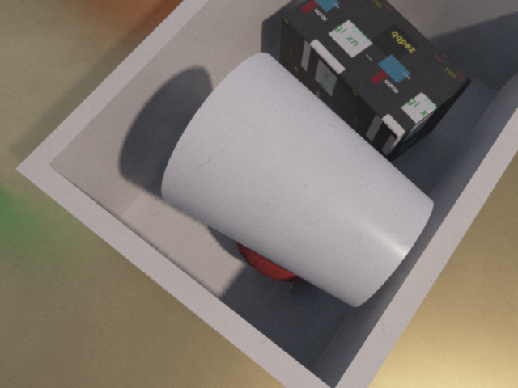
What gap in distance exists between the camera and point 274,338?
32.1 centimetres

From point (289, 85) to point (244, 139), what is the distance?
0.120ft

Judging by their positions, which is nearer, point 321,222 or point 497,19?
point 321,222

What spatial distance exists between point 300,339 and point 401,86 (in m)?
0.184

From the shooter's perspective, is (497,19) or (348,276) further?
(497,19)

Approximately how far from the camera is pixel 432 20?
14.53 inches

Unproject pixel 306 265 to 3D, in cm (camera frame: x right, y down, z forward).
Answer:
(2.1, 3.2, 20.5)

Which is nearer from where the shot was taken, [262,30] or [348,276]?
[348,276]

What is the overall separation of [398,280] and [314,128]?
9.3cm

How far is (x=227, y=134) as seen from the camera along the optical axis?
0.629 feet

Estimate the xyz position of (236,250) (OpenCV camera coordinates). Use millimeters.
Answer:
(-16, 42, 341)

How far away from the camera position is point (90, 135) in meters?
0.252

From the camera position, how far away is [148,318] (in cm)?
32.8

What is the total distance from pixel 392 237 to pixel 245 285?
16.3 cm

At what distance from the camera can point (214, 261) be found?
0.338 metres

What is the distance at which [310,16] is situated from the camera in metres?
0.319

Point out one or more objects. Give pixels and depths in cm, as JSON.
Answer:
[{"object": "cup", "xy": [295, 183], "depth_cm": 19.2}]

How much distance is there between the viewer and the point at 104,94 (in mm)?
250
